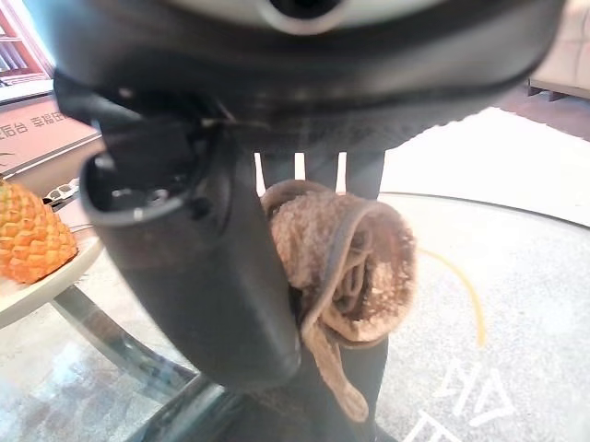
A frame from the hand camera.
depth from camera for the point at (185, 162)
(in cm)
6.2cm
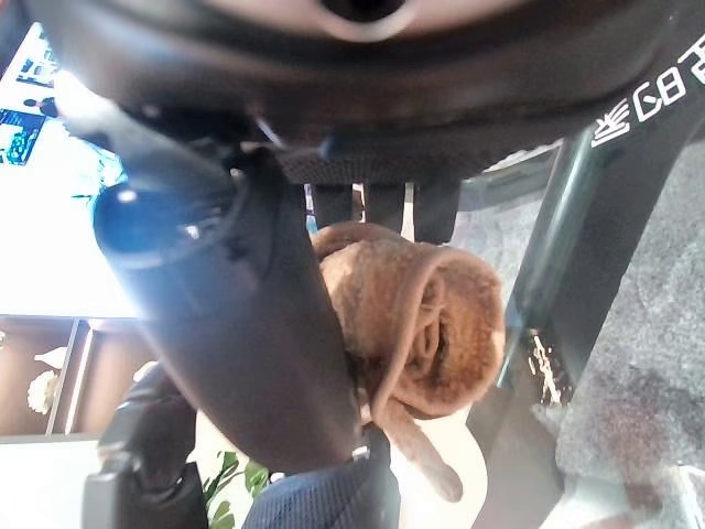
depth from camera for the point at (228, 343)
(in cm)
6.9cm
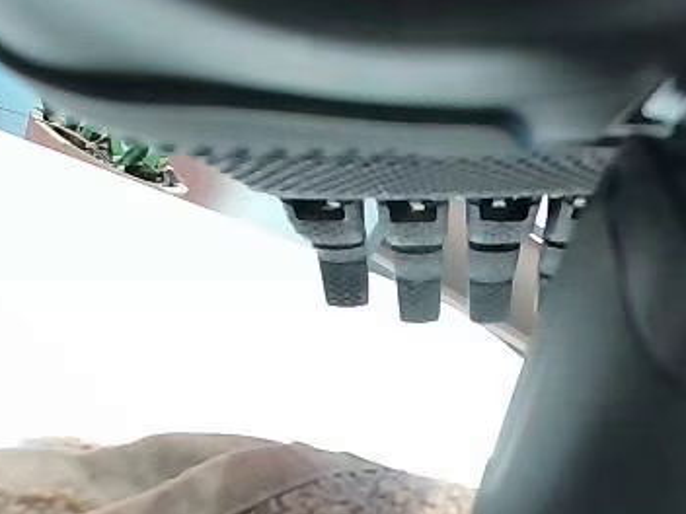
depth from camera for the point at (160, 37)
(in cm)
6.1cm
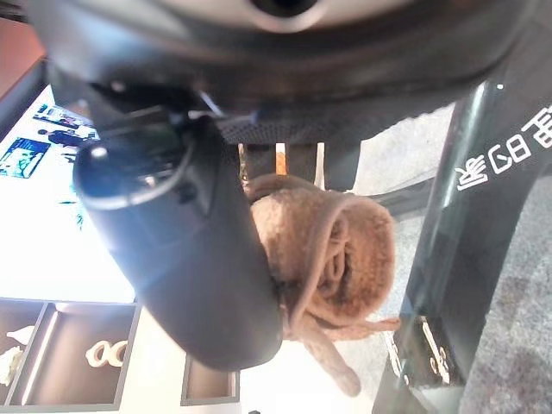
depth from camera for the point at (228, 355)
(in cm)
8.9cm
